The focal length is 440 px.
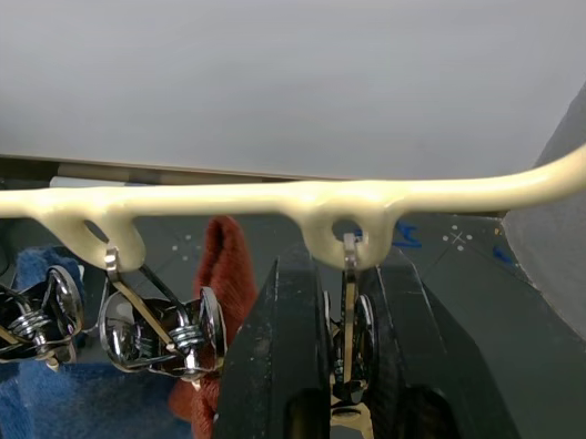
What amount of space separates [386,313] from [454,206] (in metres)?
0.021

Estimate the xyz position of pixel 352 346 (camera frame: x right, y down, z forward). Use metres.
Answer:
(0.011, 0.024, 0.082)

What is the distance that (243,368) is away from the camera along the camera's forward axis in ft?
0.208

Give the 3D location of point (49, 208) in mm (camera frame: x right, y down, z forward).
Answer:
(-43, -2, 76)

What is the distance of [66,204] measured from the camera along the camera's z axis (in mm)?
76

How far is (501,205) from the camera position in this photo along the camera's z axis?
7.0 cm

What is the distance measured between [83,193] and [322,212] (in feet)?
0.142

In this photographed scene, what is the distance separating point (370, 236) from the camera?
7.4cm

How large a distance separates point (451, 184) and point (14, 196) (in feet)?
0.249

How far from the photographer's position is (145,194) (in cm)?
7.5

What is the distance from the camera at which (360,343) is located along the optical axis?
0.264ft

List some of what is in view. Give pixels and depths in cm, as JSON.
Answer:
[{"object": "silver clip", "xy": [347, 322], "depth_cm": 8.1}]

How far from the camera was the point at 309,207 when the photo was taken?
0.236 feet

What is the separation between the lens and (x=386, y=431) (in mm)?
67
